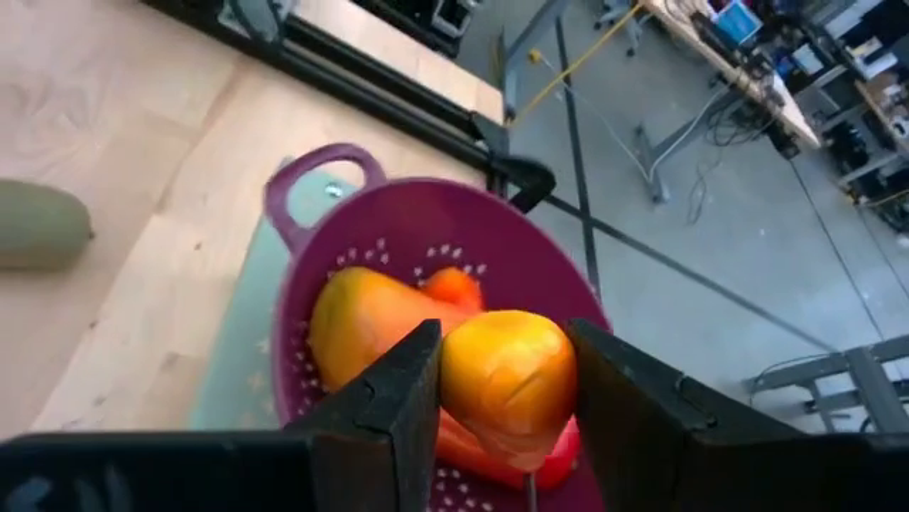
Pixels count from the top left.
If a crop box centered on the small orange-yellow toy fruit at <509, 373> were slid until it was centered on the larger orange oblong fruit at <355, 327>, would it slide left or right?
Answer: left
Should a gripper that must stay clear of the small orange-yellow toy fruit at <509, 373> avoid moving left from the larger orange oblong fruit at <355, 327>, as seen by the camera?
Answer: no
